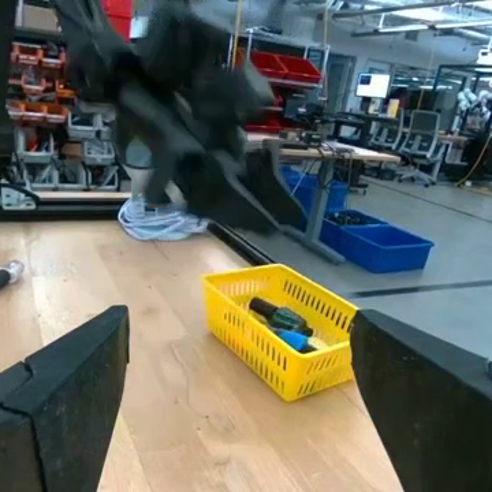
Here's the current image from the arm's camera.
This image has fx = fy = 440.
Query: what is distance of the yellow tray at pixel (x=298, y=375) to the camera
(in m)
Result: ~0.34 meters
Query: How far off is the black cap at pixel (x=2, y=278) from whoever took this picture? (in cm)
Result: ~48 centimeters
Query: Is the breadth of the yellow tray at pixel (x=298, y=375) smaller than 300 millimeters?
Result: yes
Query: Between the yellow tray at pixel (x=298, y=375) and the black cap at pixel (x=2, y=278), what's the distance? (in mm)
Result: ~330 millimeters
